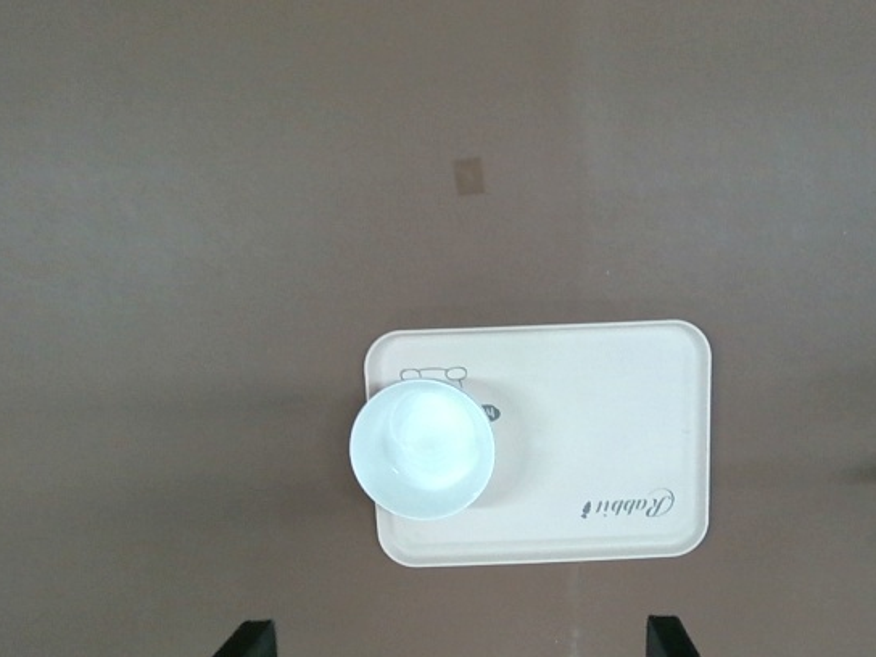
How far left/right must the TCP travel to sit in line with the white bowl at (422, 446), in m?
0.063 meters to the left, more or less.
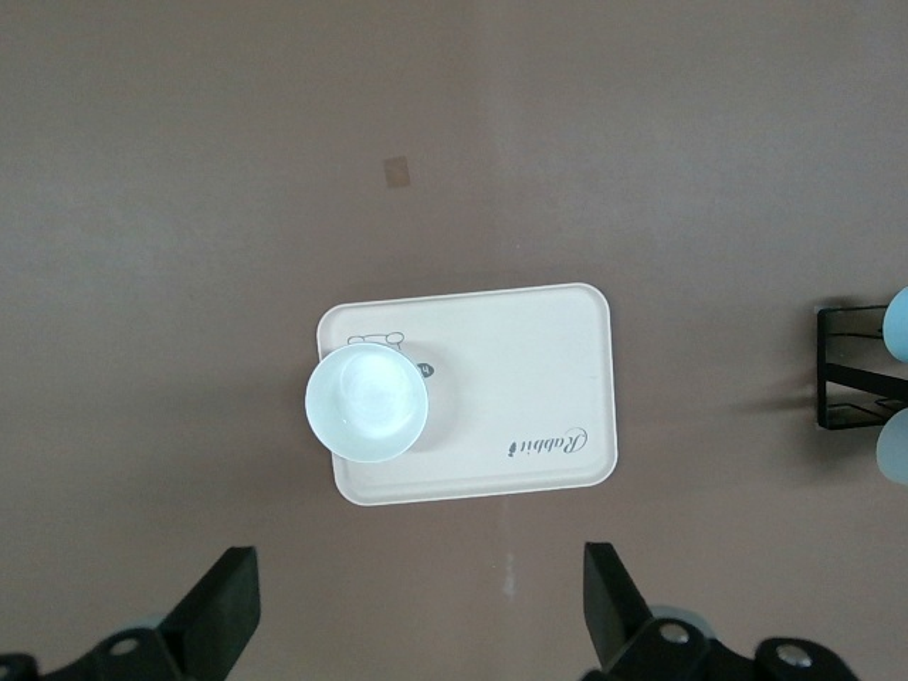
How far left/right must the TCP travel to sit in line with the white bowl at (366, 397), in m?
0.086 meters to the left, more or less.
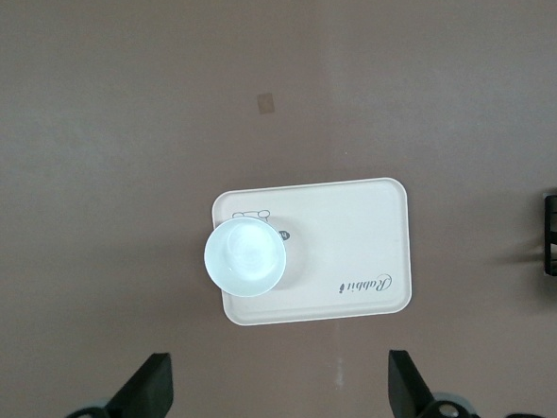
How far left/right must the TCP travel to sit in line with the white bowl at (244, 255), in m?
0.086 meters to the left, more or less.
